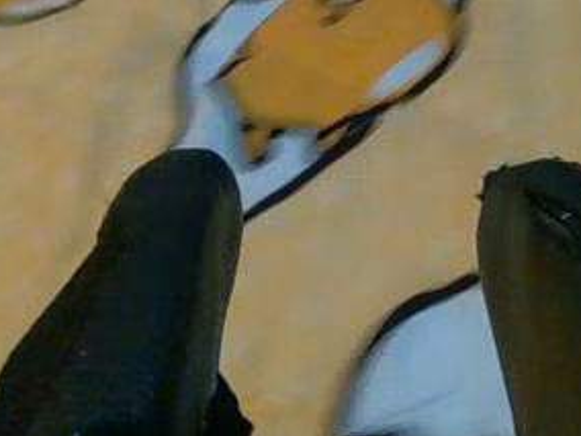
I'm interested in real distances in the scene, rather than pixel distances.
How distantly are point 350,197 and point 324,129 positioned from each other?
0.044 meters

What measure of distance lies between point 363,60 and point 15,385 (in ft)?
1.144

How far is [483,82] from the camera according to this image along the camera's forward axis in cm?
38.6

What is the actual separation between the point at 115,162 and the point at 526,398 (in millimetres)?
290

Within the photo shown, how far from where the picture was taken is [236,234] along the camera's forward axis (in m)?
0.103

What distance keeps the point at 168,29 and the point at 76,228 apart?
0.486 feet

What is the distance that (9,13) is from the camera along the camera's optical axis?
465 millimetres

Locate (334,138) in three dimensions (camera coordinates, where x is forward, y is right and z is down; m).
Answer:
(0.361, 0.019, -0.034)

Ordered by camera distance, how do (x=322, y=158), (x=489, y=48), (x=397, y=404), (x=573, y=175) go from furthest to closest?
(x=489, y=48)
(x=322, y=158)
(x=397, y=404)
(x=573, y=175)

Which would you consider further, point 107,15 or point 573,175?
point 107,15

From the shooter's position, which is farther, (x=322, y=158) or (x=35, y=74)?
(x=35, y=74)

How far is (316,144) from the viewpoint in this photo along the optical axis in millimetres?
358

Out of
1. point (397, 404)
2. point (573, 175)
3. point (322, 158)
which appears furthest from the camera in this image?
point (322, 158)

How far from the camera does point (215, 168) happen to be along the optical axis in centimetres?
9.8

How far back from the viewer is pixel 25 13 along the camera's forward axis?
1.521 ft

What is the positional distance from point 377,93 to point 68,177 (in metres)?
0.143

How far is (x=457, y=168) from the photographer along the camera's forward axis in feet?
1.131

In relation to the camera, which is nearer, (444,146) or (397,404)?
(397,404)

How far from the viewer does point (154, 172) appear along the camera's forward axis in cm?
9.4

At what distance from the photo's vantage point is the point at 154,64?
1.358 feet

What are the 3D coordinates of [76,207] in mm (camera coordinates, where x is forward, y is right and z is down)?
(342, -87, -4)

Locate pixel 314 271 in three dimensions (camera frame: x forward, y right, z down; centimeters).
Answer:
(30.7, 0.9, 1.9)
